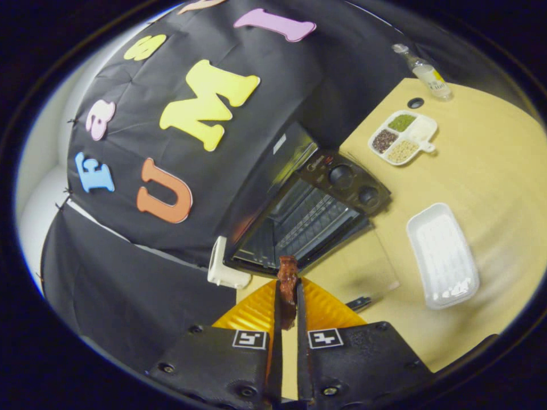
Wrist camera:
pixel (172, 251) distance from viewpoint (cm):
91.9
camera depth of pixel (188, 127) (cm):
59.7
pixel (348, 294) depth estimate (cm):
28.4
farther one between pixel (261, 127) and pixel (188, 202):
pixel (188, 202)
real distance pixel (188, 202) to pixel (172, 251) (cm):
41.0
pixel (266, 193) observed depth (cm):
31.7
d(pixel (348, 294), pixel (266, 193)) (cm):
26.7
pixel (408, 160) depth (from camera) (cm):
28.7
